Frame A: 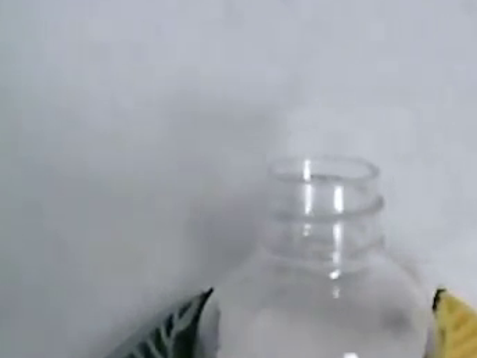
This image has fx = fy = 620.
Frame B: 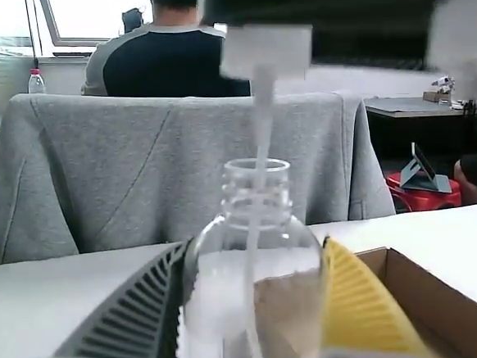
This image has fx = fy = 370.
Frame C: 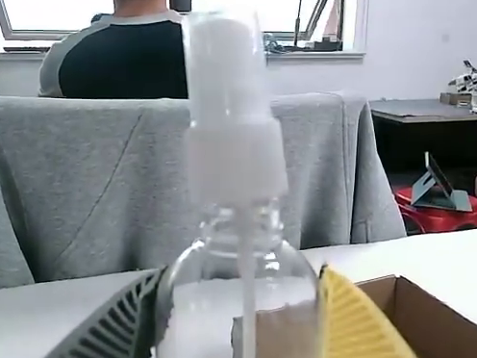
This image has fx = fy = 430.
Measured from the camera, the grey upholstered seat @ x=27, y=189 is 454 mm away.
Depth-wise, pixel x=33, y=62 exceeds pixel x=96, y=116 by 1406 mm.
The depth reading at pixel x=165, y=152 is 461 mm.
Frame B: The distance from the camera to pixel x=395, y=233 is 519 mm.
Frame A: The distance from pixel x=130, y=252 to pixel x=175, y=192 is 16 mm.
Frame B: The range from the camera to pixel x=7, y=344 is 342 mm.
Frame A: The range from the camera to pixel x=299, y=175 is 125 mm.
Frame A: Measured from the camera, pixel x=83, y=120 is 130 mm away.
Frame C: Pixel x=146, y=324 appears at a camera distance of 107 mm.
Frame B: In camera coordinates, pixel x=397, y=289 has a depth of 374 mm.
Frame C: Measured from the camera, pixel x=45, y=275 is 492 mm away.
